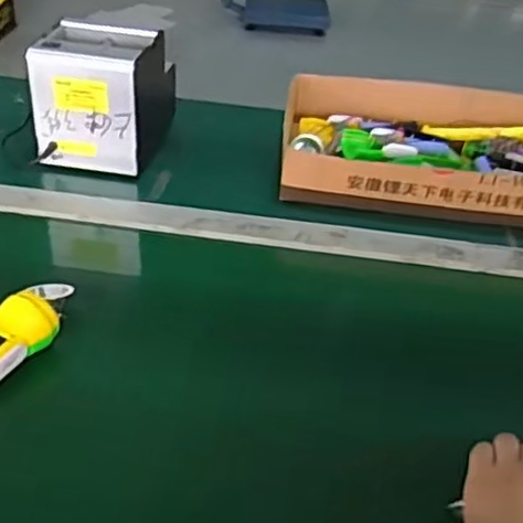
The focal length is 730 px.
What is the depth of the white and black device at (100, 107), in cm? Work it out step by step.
Edge pixels: (100, 23), (100, 173)
True span ≈ 18.4 cm
Span in pixels = 173 - 23 = 150 px
Depth = focal length * true span / span in pixels = 730 * 18.4 / 150 = 89.5 cm
